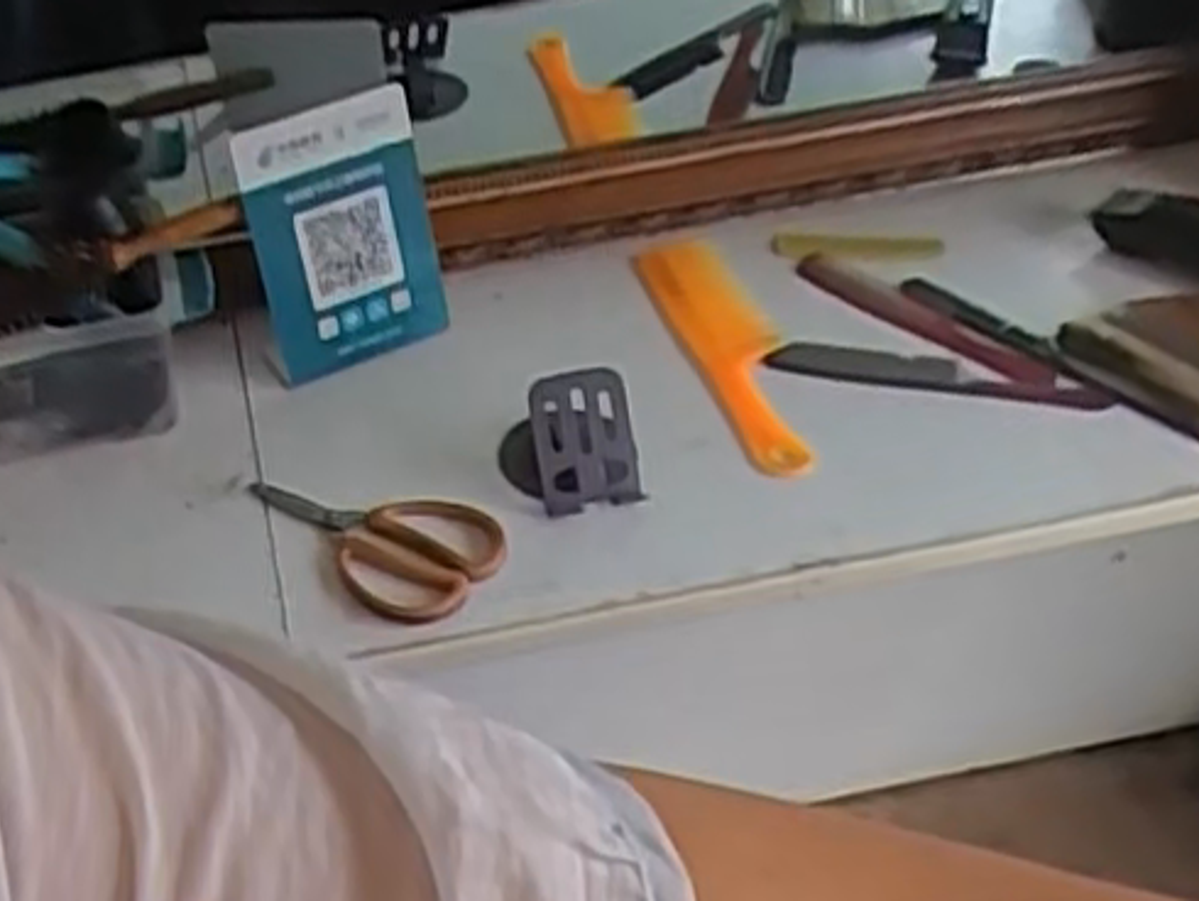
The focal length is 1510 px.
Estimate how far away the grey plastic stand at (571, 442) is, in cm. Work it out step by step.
Opposite edges: (549, 374), (575, 514)
Actual span ≈ 8.4 cm
Span in the image = sqrt((575 - 549)^2 + (514 - 374)^2) = 142 px
Depth = focal length * actual span / span in the image = 1510 * 8.4 / 142 = 89.3 cm
